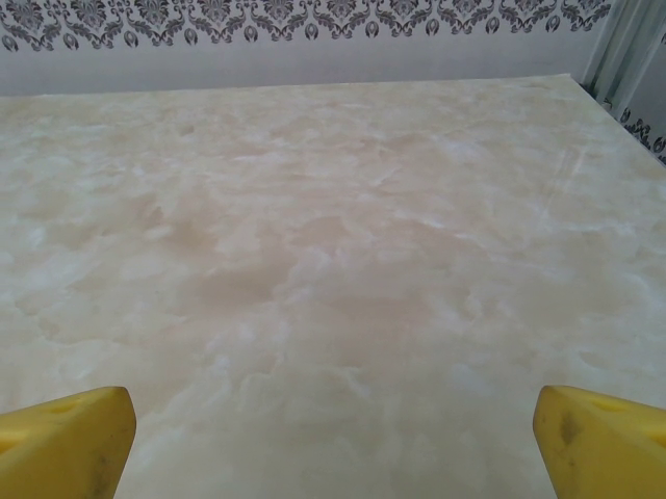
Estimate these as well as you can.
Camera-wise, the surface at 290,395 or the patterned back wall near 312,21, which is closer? The surface at 290,395
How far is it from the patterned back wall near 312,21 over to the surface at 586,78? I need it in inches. 11.7 inches
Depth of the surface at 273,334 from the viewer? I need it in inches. 8.2 inches
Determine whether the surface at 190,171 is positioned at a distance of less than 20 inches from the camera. Yes
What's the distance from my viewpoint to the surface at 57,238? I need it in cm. 26.1 centimeters
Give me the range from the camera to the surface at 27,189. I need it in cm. 30.0 centimeters
